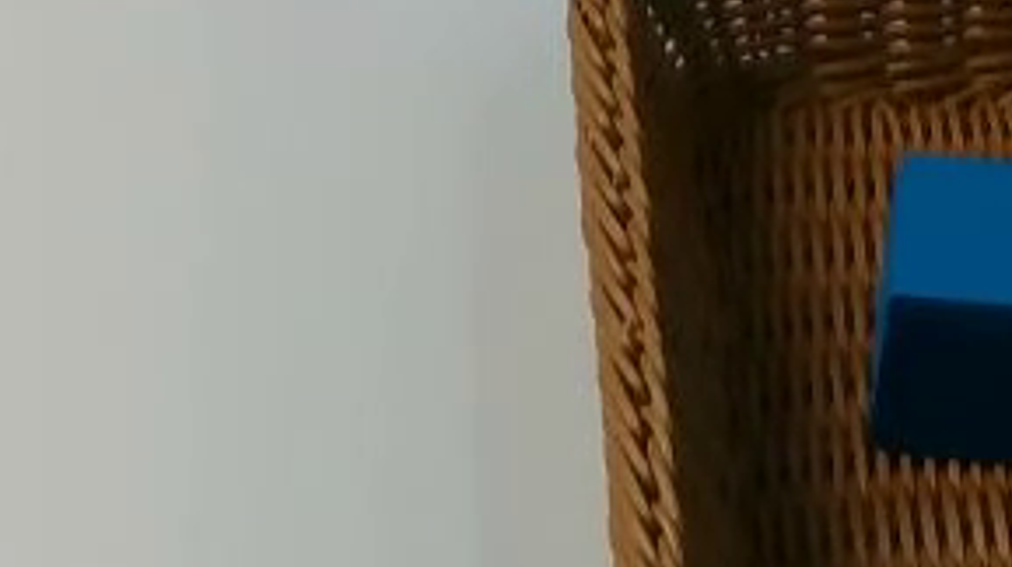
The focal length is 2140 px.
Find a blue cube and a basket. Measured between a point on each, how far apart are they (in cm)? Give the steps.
Blue cube: pixel (992, 306), depth ≈ 47.7 cm
Basket: pixel (628, 425), depth ≈ 45.4 cm
Difference in the image plane ≈ 8.6 cm
Depth difference = 47.7 - 45.4 = 2.3 cm
Total distance = √(difference in the image plane² + depth difference²) = √(8.6² + 2.3²) = 8.9 cm
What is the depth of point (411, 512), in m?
0.525
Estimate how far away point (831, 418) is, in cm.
52.8
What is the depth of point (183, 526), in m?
0.524
